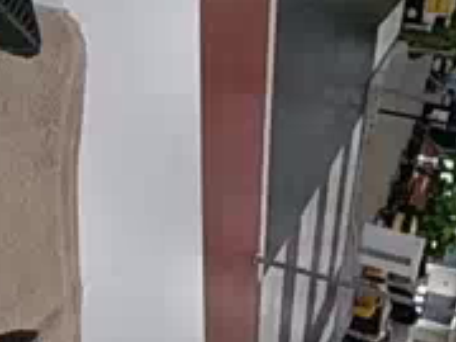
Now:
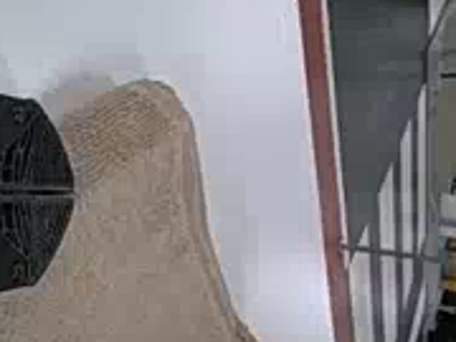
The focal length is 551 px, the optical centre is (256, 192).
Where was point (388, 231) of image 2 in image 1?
[307, 251]
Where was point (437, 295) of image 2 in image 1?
[346, 319]
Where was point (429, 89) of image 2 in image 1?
[365, 122]
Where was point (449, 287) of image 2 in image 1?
[359, 313]
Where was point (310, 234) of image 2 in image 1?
[187, 233]
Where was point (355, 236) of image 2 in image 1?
[273, 251]
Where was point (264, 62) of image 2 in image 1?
[158, 83]
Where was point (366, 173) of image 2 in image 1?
[292, 192]
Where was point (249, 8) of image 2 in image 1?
[148, 39]
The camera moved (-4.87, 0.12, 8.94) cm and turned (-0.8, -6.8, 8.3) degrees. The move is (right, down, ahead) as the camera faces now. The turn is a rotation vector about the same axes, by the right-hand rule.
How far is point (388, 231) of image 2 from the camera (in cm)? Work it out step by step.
Same point in image 1: (307, 251)
Lens distortion: small
Without the rotation = (307, 251) rotated by (0.8, 6.8, -8.3) degrees = (381, 231)
Shift in x = 381 - 388 = -7 px, too small to triangulate
Depth ≈ 512.5 cm
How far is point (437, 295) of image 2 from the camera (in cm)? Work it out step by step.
Same point in image 1: (346, 319)
Lens distortion: small
Without the rotation = (346, 319) rotated by (0.8, 6.8, -8.3) degrees = (432, 295)
Shift in x = 432 - 437 = -5 px, too small to triangulate
Depth ≈ 835.7 cm
